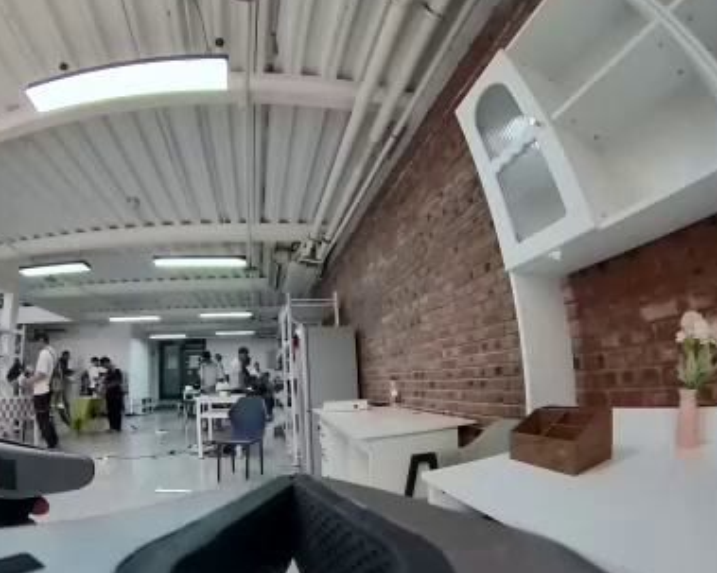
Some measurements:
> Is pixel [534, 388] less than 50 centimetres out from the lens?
No.
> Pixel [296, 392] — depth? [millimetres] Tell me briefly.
The distance from the camera to pixel [296, 392] is 2897 millimetres.
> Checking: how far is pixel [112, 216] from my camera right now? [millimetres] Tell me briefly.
In this image, the depth of pixel [112, 216] is roughly 2604 millimetres.
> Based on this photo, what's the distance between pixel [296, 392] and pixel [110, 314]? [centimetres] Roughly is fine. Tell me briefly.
The distance separating pixel [296, 392] and pixel [110, 314] is roughly 350 centimetres.
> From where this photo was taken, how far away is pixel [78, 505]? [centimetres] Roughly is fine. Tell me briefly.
Seen from the camera, pixel [78, 505] lies at a depth of 120 centimetres.
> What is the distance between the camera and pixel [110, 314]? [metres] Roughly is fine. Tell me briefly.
Pixel [110, 314] is at a depth of 3.57 metres.
